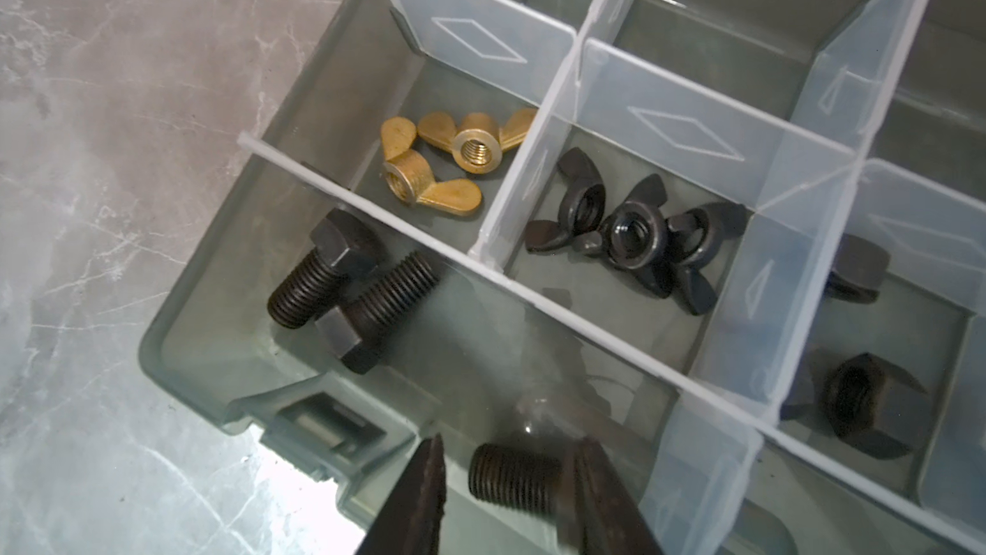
Prompt: How long would the black bolt at <511, 478> be if I held it up to a ruler?
Response: 28 millimetres

